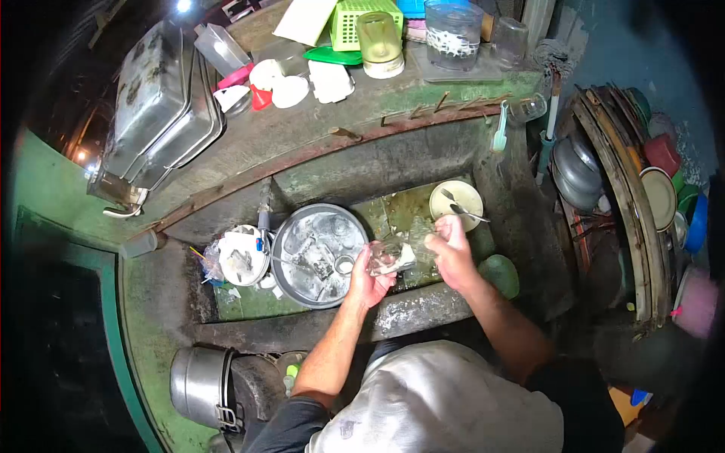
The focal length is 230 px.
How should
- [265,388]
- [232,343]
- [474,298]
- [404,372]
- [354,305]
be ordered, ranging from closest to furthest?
[404,372] → [474,298] → [354,305] → [265,388] → [232,343]

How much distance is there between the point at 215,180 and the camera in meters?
0.542

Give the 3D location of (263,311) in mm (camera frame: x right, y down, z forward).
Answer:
(-483, 377, 929)

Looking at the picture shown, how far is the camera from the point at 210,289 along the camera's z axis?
94.1 centimetres

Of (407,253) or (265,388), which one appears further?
(265,388)

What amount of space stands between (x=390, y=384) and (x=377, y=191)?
2.373ft

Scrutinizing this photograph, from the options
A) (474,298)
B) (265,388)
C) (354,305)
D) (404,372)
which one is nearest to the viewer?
(404,372)

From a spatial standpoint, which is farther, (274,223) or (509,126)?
(274,223)

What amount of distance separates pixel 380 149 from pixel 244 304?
92.0 centimetres

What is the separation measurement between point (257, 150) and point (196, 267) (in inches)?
30.31

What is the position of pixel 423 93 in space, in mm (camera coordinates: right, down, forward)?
(118, -300, 449)

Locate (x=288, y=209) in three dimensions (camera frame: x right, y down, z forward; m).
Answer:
(-0.304, -0.070, 0.833)

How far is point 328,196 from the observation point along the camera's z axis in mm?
835

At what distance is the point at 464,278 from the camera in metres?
0.368

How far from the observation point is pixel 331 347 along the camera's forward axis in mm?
403

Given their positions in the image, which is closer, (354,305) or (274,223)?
(354,305)

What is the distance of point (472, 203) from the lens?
0.866 metres

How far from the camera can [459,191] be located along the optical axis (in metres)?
0.890

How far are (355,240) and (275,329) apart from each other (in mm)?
431

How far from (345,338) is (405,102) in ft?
1.716

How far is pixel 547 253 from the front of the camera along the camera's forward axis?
52.9cm

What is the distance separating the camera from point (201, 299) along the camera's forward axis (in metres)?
0.852

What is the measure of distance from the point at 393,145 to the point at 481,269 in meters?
0.446
